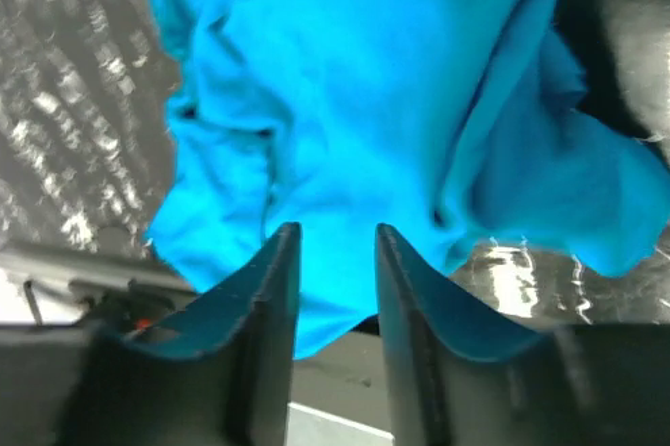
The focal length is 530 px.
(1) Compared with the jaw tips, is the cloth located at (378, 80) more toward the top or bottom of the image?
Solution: The cloth located at (378, 80) is closer to the top edge than the jaw tips.
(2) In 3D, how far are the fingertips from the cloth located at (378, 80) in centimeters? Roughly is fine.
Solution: From the fingertips, the distance to the cloth located at (378, 80) comes to 8 cm.
